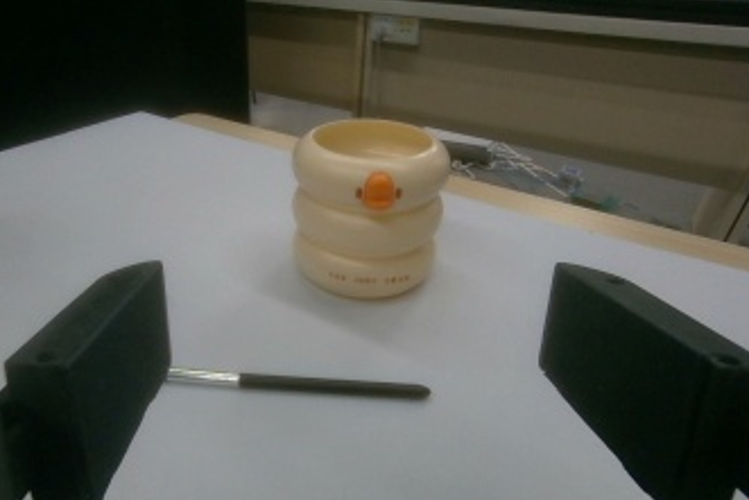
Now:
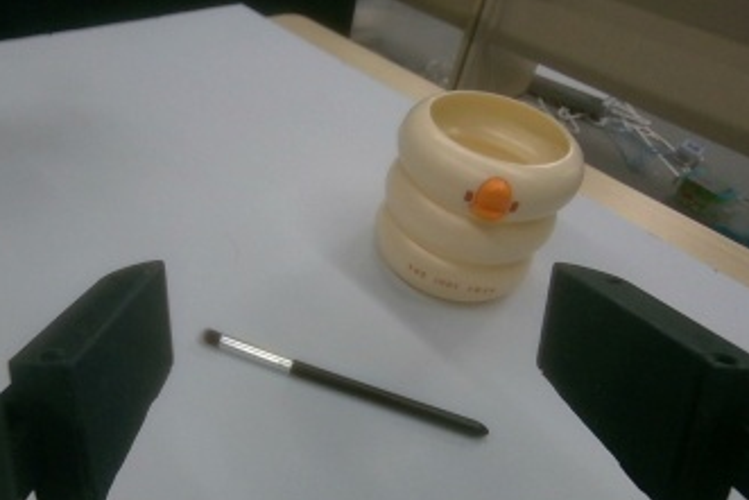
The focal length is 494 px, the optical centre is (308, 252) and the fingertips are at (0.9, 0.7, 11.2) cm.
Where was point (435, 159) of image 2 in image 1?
[326, 172]
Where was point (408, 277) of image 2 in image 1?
[332, 285]
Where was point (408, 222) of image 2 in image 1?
[319, 237]
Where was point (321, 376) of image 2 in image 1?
[269, 381]
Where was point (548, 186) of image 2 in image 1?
[423, 172]
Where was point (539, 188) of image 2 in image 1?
[416, 175]
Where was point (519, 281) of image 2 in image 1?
[429, 265]
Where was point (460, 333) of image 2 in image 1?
[390, 322]
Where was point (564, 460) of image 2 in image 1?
[505, 401]
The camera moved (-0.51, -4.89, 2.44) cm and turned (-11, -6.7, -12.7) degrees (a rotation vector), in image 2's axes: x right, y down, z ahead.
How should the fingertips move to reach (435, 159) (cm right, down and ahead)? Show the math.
In image 1: (326, 172)
Lens distortion: small
With the camera's turn undone = (326, 172) rotated by (11, 6.7, 12.7) degrees = (416, 82)
Disparity in y = 82 - 159 = -77 px
Pixels from centre = 82 - 252 = -170 px
Depth = (focal length · move down - pixels from centre · move ahead) / disparity = (494 · (-4.89) - (-170) · 2.44) / (-77) = (-2415.66 - (-414.8)) / (-77) = -2000.86 / (-77) = 26.0 cm
Right of the camera = (x - centre x) · depth / focal length = (435 - 308) · 26.0 / 494 = 6.7 cm
Down from the camera = (y - centre y) · depth / focal length = (159 - 252) · 26.0 / 494 = -4.9 cm
From the fingertips = (right, down, depth) - fingertips = (6.7, -4.9, 26.0) - (0.9, 0.7, 11.2) = (5.8, -5.6, 14.8) cm
Is that point where the fingertips would close? no
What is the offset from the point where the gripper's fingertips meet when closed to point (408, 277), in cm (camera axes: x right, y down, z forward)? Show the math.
In image 1: (332, 285)
Lens distortion: small
With the camera's turn undone = (332, 285) rotated by (11, 6.7, 12.7) degrees = (393, 201)
Disparity in y = 201 - 277 = -76 px
Pixels from centre = 201 - 252 = -51 px
Depth = (focal length · move down - pixels from centre · move ahead) / disparity = (494 · (-4.89) - (-51) · 2.44) / (-76) = (-2415.66 - (-124.44)) / (-76) = -2291.22 / (-76) = 30.1 cm
Right of the camera = (x - centre x) · depth / focal length = (408 - 308) · 30.1 / 494 = 6.1 cm
Down from the camera = (y - centre y) · depth / focal length = (277 - 252) · 30.1 / 494 = 1.5 cm
From the fingertips = (right, down, depth) - fingertips = (6.1, 1.5, 30.1) - (0.9, 0.7, 11.2) = (5.2, 0.8, 18.9) cm
Is that point where the fingertips would close? no
